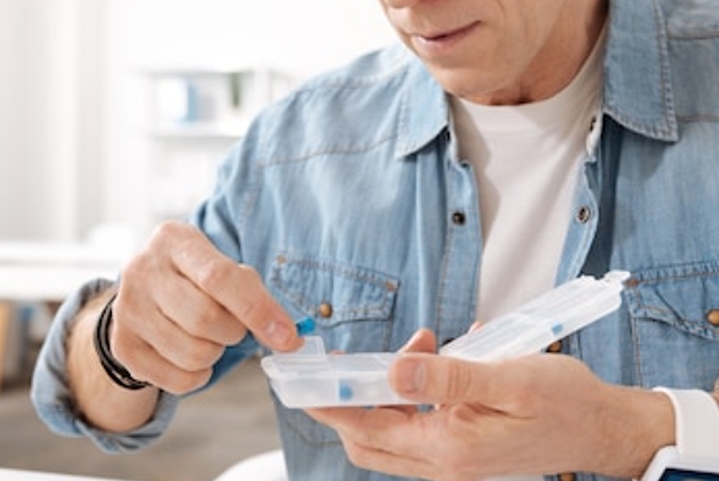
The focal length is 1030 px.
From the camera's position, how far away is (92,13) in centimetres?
623

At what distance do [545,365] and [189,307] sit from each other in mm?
295

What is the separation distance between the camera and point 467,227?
113 cm

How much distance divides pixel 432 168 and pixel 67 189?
5324 millimetres

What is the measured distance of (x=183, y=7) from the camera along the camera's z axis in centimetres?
611

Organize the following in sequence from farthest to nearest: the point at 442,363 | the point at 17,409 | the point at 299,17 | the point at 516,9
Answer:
the point at 299,17, the point at 17,409, the point at 516,9, the point at 442,363

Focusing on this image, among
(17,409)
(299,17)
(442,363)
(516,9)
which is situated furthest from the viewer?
(299,17)

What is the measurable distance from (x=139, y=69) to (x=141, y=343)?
5.15 meters

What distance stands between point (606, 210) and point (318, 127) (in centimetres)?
37

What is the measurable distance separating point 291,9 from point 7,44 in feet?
5.73

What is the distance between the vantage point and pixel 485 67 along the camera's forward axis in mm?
1037

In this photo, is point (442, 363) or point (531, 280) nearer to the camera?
point (442, 363)

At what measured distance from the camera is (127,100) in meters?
6.30

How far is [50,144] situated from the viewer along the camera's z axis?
6.24 meters

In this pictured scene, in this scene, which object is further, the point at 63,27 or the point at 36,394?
the point at 63,27

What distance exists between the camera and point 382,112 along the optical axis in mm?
1246

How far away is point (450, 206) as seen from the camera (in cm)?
115

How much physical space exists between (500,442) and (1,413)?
397 centimetres

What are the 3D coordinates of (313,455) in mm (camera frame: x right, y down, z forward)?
(-51, 238, 1160)

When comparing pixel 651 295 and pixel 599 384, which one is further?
pixel 651 295

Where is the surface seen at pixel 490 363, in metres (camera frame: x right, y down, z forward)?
(0.09, 0.08, 0.69)

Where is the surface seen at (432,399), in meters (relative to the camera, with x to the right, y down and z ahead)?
(0.05, 0.10, 0.67)

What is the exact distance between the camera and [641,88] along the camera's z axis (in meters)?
1.10
